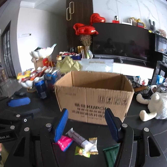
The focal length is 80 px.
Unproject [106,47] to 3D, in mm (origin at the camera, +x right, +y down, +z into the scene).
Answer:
(457, -738, 1419)

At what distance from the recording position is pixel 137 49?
3.931 feet

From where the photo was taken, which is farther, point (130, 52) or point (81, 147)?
point (130, 52)

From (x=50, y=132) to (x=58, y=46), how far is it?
3.52 metres

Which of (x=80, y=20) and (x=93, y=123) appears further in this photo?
(x=80, y=20)

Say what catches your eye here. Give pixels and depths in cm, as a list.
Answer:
- gold packet (92, 141): 19.7 cm
- dark green packet (110, 151): 15.4 cm
- yellow-green packet (82, 151): 16.3 cm
- open cardboard box (94, 97): 20.6 cm
- gold gift box (69, 64): 50.7 cm
- silver bar (78, 138): 20.0 cm

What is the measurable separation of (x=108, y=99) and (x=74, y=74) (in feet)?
0.68

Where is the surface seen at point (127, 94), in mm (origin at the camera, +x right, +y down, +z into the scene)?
(111, 27, 175)

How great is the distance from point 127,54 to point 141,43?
41.4 centimetres

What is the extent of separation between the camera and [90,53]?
1529 mm

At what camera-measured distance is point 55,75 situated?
41.8 cm

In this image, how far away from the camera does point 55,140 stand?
2.29 inches

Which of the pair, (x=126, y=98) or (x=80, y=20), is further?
(x=80, y=20)

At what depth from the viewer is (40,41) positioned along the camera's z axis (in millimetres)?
2071

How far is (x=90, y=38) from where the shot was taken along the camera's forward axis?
1.40 meters

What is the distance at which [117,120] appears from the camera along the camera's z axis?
82 millimetres

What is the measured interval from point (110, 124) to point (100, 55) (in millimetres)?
1627

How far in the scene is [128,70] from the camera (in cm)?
120.7
